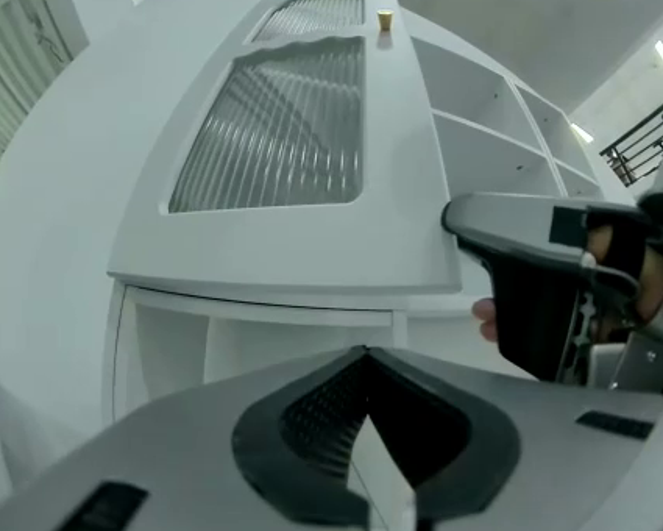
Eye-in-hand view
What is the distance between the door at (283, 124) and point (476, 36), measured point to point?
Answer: ~4365 mm
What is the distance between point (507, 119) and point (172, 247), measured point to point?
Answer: ~751 mm
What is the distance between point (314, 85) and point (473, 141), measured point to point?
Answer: ~333 mm
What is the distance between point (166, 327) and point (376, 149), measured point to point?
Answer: ~309 mm
